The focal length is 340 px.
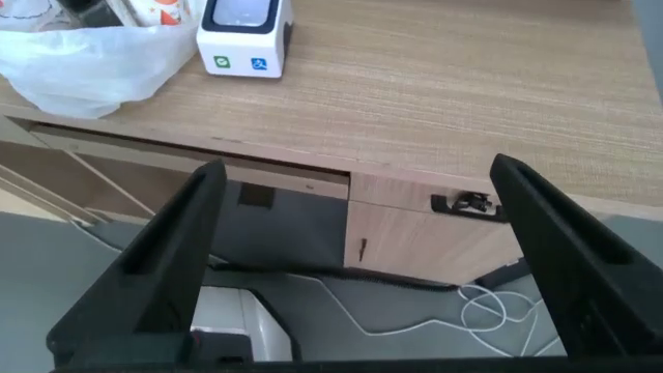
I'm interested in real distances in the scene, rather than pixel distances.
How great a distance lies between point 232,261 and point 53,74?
746mm

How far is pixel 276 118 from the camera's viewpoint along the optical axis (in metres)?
0.403

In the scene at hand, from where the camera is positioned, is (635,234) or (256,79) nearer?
(256,79)

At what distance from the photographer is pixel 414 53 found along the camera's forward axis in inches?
17.94

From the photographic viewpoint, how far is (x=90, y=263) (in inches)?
39.79

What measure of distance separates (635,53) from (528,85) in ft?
0.586

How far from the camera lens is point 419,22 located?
1.582 feet

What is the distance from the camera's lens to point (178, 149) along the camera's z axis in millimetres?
482

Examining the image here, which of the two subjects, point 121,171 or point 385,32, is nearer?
point 385,32

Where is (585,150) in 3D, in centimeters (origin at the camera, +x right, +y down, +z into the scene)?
(30.4, -4.3, 40.0)

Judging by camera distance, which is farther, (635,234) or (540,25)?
(635,234)

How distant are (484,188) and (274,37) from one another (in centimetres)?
29.9

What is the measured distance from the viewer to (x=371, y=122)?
0.405m

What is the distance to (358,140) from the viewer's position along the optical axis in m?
0.393

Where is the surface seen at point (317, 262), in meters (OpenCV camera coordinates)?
(-0.039, 0.229, 1.020)

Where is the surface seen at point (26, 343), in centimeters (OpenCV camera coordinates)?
(-82.8, 42.7, 91.6)

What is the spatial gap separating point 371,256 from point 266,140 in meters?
0.497

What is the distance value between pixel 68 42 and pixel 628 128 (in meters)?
0.642

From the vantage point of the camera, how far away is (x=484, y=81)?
17.24 inches

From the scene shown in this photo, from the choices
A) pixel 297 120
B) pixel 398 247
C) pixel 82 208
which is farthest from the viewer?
pixel 82 208

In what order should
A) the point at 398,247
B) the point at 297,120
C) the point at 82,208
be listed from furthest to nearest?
1. the point at 82,208
2. the point at 398,247
3. the point at 297,120

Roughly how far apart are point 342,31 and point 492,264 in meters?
0.551

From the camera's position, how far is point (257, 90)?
1.380 ft
